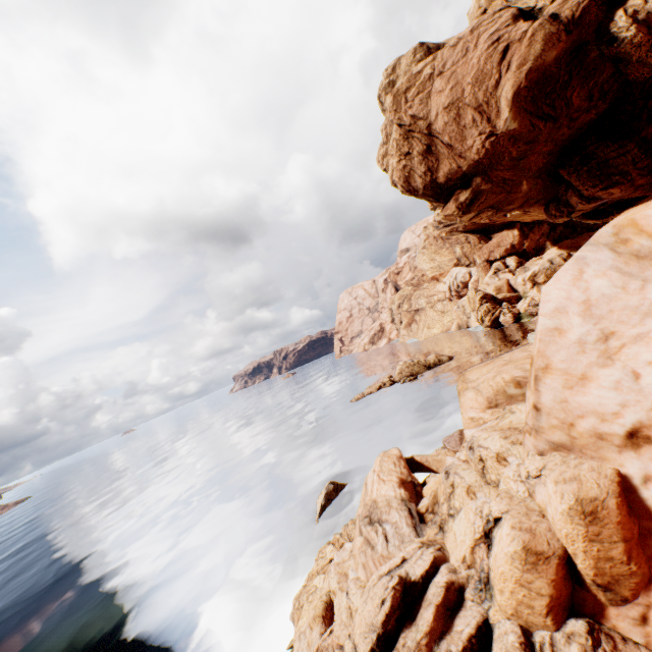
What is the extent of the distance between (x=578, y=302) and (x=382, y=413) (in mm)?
34452

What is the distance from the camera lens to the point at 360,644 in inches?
283

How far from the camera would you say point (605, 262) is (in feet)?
20.1

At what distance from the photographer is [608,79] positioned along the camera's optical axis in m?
25.4

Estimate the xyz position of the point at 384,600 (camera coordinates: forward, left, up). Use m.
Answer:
(7.29, -1.31, -6.14)

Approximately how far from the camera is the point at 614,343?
19.2ft

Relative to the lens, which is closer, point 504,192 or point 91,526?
point 504,192

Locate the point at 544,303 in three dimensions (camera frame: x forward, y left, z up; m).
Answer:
(6.73, -4.51, 0.47)

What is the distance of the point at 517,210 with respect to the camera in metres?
39.7

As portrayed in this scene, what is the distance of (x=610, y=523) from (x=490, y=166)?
3310 centimetres

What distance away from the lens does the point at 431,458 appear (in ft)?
41.0

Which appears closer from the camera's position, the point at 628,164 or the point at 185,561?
the point at 185,561

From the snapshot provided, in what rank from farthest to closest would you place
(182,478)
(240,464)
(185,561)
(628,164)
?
(182,478)
(240,464)
(628,164)
(185,561)

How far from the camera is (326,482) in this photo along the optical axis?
88.4ft

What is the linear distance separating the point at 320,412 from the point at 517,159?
138 feet

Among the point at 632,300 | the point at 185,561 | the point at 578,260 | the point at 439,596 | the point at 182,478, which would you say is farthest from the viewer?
the point at 182,478

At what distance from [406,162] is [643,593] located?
126ft

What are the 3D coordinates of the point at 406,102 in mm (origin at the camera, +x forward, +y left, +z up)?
(33125, -8229, 22722)

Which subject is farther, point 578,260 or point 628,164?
point 628,164

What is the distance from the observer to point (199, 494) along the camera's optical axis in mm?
38156

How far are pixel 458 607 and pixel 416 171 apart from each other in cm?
3768

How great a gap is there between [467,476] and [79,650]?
25.7 metres

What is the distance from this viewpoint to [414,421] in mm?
31969
